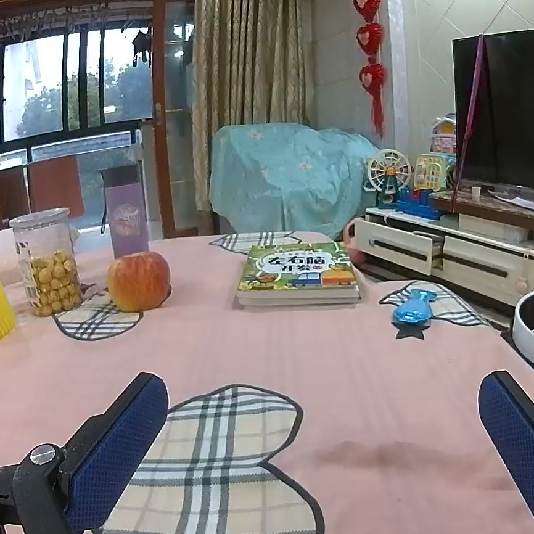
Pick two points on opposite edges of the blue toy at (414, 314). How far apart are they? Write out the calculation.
Physical span ≈ 4.5 cm
Endpoints: (393, 310), (431, 318)
Span in pixels = √((431 - 393)² + (318 - 310)²) = 39 px
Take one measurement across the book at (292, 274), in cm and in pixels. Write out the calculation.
Physical span ≈ 15.5 cm
Endpoints: (241, 276), (354, 272)
Span in pixels = √((354 - 241)² + (276 - 272)²) = 113 px
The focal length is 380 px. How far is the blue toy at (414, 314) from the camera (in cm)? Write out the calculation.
Distance = focal length × physical span / span in pixels = 380 × 4.5 / 39 = 43.8 cm
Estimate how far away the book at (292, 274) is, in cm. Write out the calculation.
Distance = focal length × physical span / span in pixels = 380 × 15.5 / 113 = 52.1 cm
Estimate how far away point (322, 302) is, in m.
0.483
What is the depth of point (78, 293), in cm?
49.7
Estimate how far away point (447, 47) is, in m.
1.740
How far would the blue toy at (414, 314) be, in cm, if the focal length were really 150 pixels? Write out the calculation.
Distance = focal length × physical span / span in pixels = 150 × 4.5 / 39 = 17.3 cm
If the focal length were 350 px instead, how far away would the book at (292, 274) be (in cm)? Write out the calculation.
Distance = focal length × physical span / span in pixels = 350 × 15.5 / 113 = 48.0 cm
